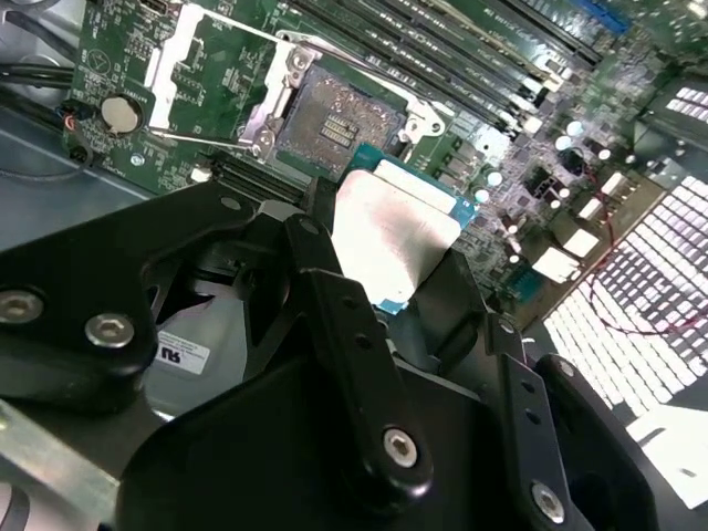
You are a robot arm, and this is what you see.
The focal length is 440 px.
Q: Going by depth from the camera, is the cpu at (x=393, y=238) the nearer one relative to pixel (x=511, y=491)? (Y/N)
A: N
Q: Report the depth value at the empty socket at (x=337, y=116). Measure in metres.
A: About 0.246 m from the camera.
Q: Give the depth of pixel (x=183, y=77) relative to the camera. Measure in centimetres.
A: Roughly 23.9 cm.
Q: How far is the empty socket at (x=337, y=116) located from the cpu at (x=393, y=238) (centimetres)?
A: 12.1 cm
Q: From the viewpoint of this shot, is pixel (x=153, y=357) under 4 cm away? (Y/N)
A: N
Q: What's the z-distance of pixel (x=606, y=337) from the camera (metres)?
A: Somewhere near 0.224 m.
